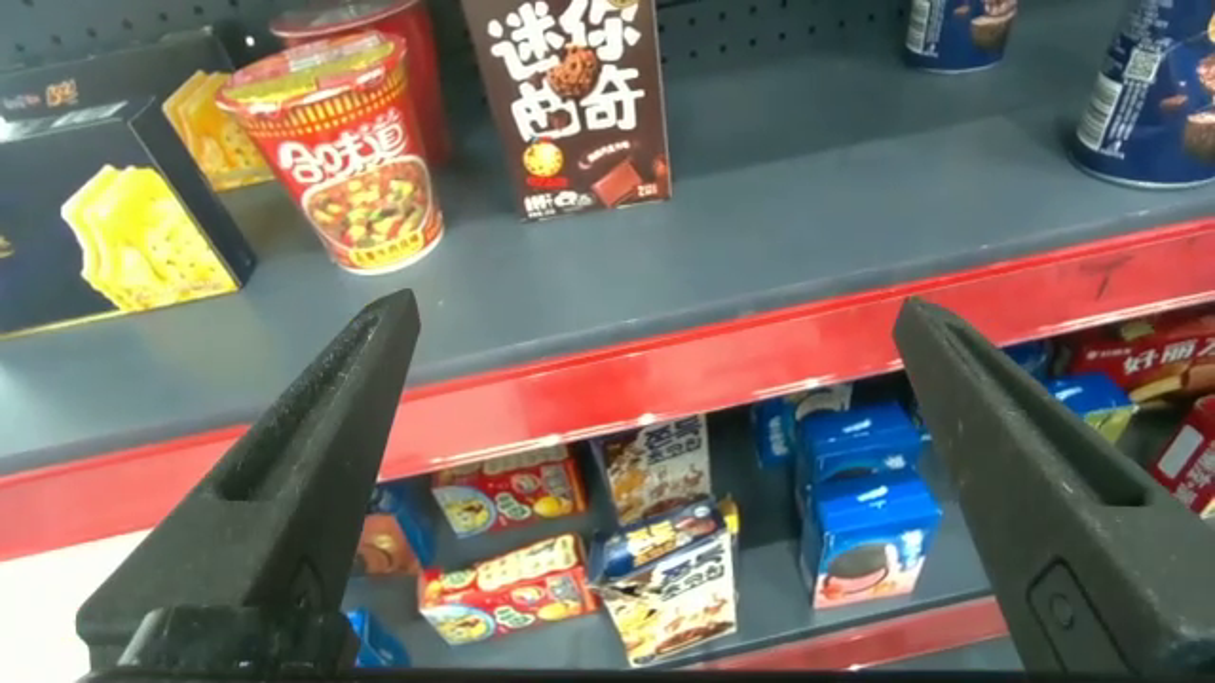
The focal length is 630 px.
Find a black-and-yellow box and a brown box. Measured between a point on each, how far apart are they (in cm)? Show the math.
Black-and-yellow box: pixel (124, 243), depth ≈ 32.9 cm
Brown box: pixel (566, 50), depth ≈ 30.2 cm
Difference in the image plane ≈ 25.0 cm
Depth difference = 32.9 − 30.2 = 2.7 cm
Distance = √(difference in the image plane² + depth difference²) = √(25.0² + 2.7²) = 25.1 cm
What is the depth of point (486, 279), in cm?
32.9
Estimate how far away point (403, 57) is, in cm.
30.1
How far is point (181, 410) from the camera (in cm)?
29.2
